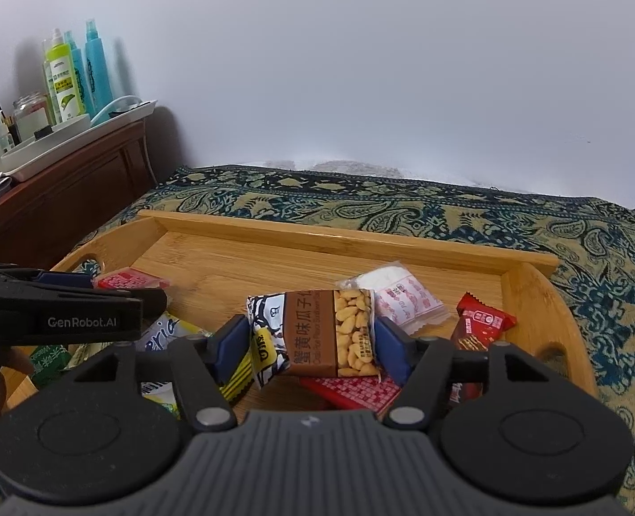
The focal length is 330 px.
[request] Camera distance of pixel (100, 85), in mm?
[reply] 440 mm.
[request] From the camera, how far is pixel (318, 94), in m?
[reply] 0.414 m.
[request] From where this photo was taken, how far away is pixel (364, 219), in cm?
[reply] 30.6 cm.
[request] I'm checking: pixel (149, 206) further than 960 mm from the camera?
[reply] Nope.
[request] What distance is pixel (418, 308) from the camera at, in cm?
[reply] 17.2 cm.
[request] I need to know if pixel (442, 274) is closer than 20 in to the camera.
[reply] Yep.
